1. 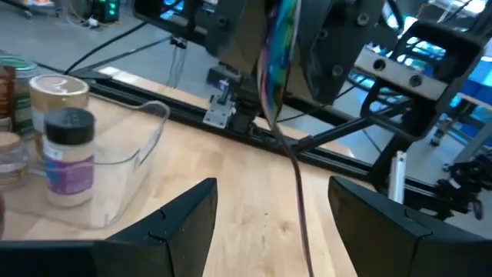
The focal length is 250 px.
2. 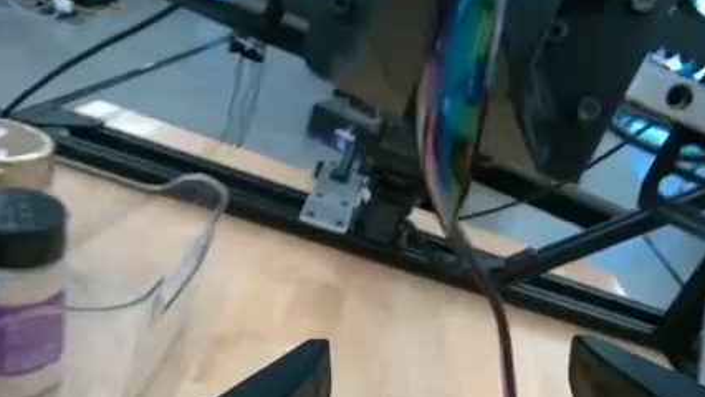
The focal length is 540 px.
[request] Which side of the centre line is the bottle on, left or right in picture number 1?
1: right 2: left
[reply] 2: left
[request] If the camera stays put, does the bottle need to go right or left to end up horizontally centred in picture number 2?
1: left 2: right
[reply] 2: right
